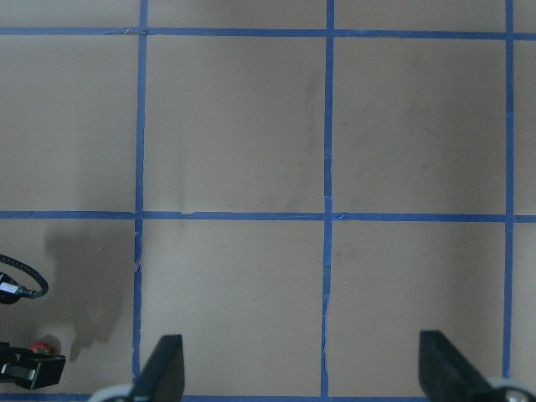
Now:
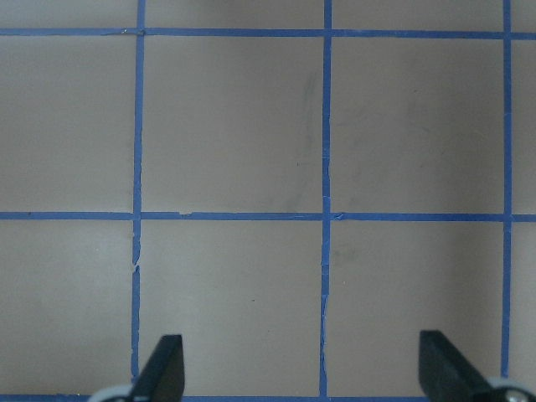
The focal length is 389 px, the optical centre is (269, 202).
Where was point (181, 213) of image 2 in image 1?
[183, 213]
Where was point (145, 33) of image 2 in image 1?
[147, 32]
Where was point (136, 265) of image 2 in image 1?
[138, 265]
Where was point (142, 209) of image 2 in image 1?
[144, 209]
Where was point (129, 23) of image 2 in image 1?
[132, 23]
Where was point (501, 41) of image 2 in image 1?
[503, 41]
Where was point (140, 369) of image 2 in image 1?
[140, 369]
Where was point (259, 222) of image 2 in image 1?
[260, 222]
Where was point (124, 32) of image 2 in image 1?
[126, 31]
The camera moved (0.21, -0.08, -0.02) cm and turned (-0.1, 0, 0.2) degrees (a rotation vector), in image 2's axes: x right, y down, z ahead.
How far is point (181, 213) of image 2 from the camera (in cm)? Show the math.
In image 1: (183, 213)
Lens distortion: small
Without the rotation = (183, 213) rotated by (0.1, 0, -0.2) degrees = (183, 213)
Disparity in x = 183 - 181 = 2 px, too small to triangulate
Depth by eye ~ 49.9 cm
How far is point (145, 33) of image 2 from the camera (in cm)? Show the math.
In image 1: (147, 32)
Lens distortion: small
Without the rotation = (147, 32) rotated by (0.1, 0, -0.2) degrees = (146, 32)
Disparity in x = 146 - 145 = 1 px, too small to triangulate
Depth by eye ~ 50.1 cm
